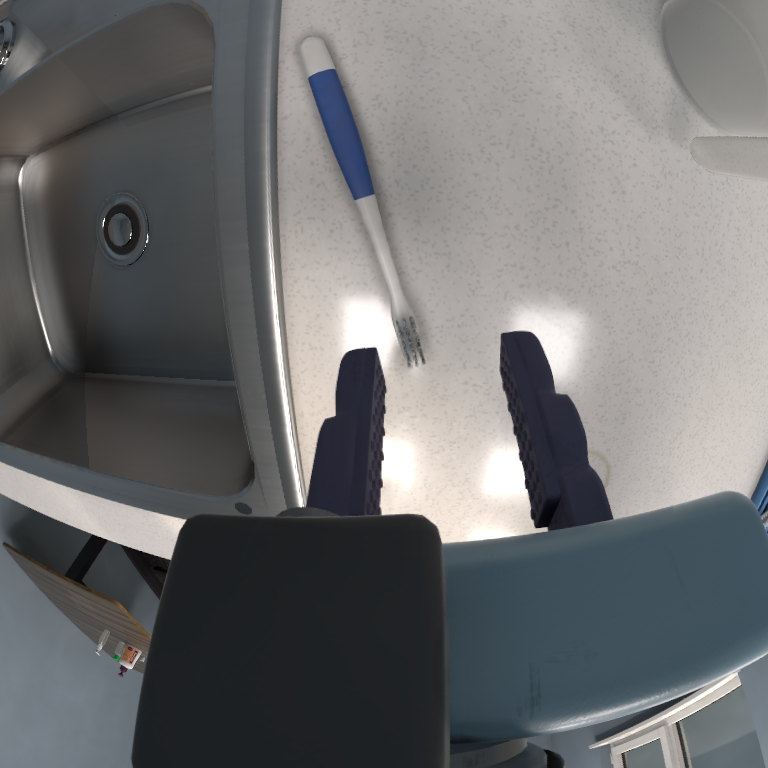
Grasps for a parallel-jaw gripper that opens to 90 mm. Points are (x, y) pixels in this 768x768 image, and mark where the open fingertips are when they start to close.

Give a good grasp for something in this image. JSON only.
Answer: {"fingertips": [[334, 207], [398, 187]]}

